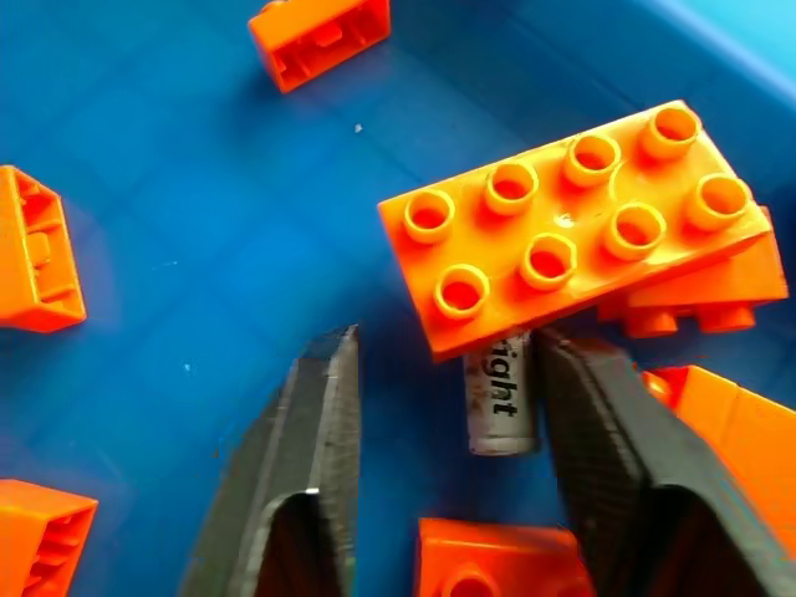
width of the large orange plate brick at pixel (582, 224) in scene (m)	0.028
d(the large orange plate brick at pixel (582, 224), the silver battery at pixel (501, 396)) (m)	0.033
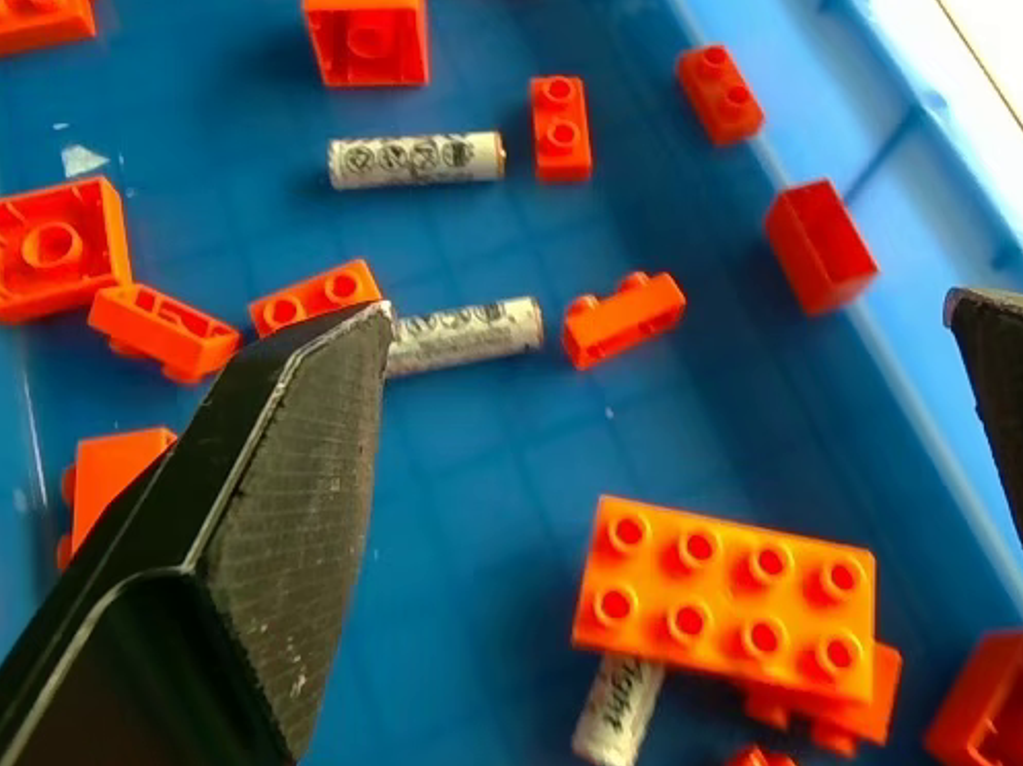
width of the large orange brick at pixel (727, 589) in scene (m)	0.029
